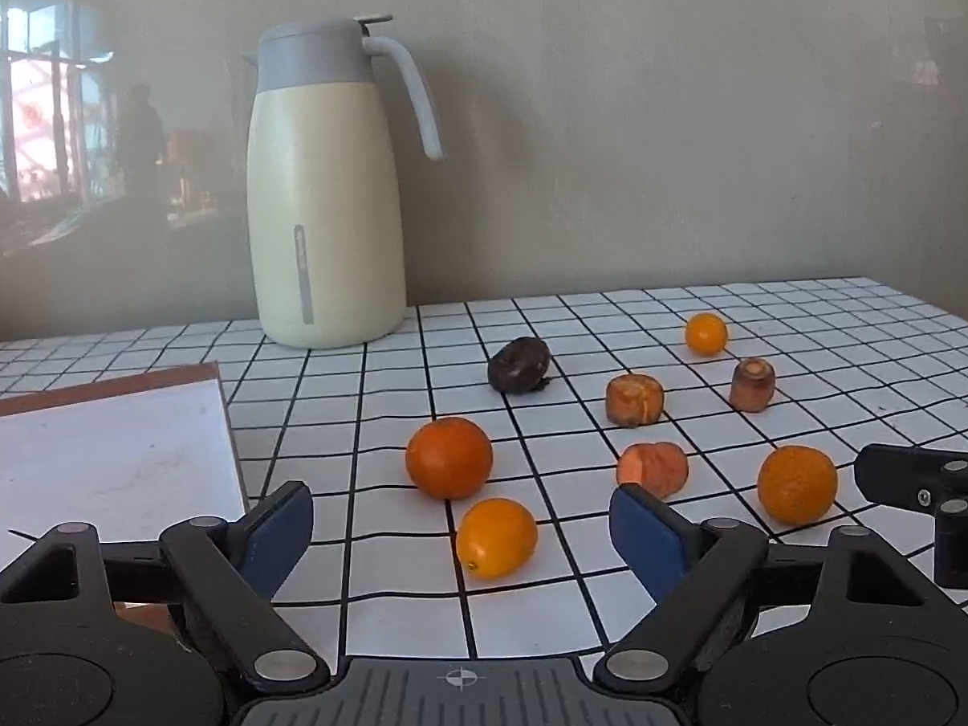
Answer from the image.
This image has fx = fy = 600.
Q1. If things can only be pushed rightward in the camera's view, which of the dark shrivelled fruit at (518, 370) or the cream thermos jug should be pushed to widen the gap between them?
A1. The dark shrivelled fruit

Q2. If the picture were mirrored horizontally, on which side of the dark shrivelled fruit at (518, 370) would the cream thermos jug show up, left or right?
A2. Right

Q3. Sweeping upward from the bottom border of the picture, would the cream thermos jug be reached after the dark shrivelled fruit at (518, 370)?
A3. Yes

